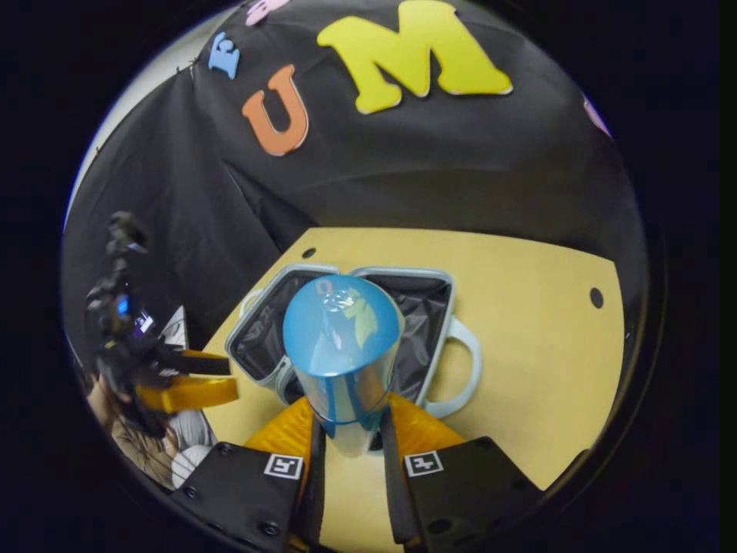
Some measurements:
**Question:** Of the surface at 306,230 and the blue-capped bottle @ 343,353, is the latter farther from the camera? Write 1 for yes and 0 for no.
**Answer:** 0

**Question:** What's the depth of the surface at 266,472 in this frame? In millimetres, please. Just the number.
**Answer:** 52

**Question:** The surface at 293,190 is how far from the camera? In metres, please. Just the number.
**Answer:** 0.67

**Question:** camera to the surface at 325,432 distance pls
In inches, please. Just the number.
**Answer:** 4

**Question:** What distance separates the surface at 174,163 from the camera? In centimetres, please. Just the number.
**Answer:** 55

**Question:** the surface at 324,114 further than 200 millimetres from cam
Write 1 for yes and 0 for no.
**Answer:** 1

